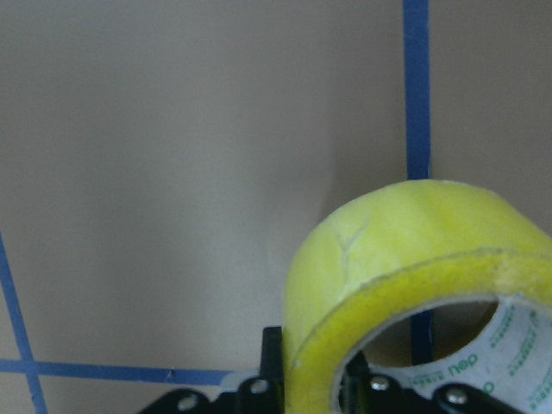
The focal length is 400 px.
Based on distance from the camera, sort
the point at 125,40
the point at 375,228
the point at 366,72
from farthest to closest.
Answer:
the point at 125,40, the point at 366,72, the point at 375,228

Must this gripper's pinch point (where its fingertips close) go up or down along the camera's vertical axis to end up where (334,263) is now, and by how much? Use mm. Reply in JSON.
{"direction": "up", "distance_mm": 39}

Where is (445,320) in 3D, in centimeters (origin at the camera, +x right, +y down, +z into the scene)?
(8.0, 5.3, 19.0)

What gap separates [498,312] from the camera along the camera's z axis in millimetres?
181

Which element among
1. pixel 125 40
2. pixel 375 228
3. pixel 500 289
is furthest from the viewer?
pixel 125 40

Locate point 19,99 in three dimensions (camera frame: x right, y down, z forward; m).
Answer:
(-0.136, -0.058, 0.210)

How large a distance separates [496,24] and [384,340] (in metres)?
0.147

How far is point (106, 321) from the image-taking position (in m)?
0.232

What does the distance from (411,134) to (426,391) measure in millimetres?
119

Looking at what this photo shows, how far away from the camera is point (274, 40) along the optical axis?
175mm

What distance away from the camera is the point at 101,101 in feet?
0.656

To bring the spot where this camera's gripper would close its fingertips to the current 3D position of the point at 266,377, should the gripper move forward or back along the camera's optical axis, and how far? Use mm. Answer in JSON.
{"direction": "back", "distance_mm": 41}

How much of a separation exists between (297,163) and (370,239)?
0.067 meters

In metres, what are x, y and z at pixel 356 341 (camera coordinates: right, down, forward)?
(0.024, 0.039, 0.118)

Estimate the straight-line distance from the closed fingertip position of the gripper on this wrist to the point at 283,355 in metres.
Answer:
0.029

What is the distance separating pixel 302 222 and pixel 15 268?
0.579 feet

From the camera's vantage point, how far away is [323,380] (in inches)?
4.88

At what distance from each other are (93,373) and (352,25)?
241mm

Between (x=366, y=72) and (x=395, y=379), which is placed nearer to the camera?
(x=395, y=379)

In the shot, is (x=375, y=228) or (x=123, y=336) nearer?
(x=375, y=228)

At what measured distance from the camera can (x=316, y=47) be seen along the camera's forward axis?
0.172 meters

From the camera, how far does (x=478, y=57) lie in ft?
0.522

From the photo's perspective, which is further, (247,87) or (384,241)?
(247,87)

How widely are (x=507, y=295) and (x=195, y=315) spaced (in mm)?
155

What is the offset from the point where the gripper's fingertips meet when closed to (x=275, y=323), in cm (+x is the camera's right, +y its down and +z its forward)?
(-1.3, 0.1, 4.7)

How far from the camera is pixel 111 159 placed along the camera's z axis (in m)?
0.206

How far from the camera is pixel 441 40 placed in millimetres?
161
